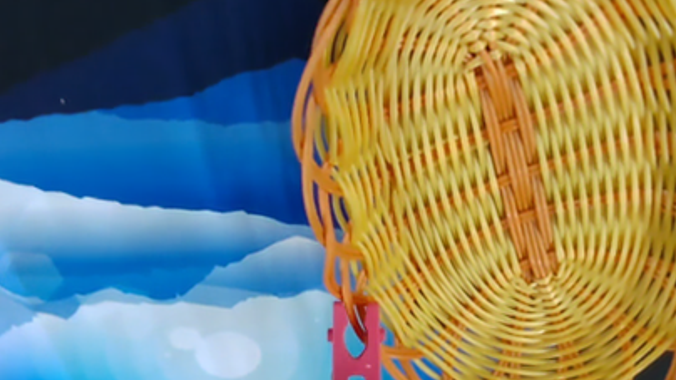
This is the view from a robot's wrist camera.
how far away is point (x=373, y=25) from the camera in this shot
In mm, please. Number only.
237
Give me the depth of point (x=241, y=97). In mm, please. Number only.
274
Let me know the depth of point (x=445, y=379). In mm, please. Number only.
308
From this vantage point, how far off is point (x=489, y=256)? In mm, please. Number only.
300
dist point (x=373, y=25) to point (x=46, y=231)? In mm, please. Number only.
158
